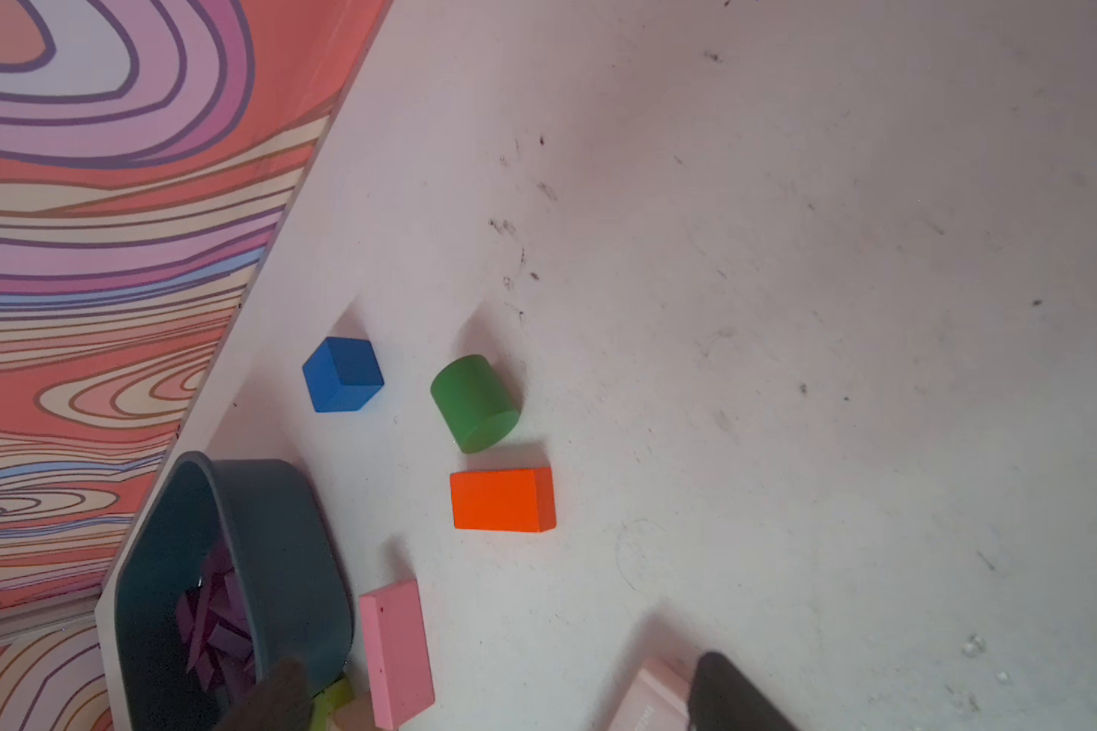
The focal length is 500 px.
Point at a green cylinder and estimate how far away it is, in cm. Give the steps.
Location: (476, 404)
Endpoints: (451, 362), (496, 443)
Span in the image = sqrt((496 - 451)^2 + (443 - 362)^2) = 93 px
Actual span ≈ 3.9 cm
Depth = focal length * actual span / span in the image = 500 * 3.9 / 93 = 21.0 cm
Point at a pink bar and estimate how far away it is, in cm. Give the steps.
Location: (391, 613)
Endpoints: (367, 660), (427, 651)
Span in the image = sqrt((427 - 367)^2 + (660 - 651)^2) = 61 px
Actual span ≈ 3.1 cm
Depth = focal length * actual span / span in the image = 500 * 3.1 / 61 = 25.4 cm
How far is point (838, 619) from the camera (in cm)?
15.7
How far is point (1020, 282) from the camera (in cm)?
13.1
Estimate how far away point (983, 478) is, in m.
0.14
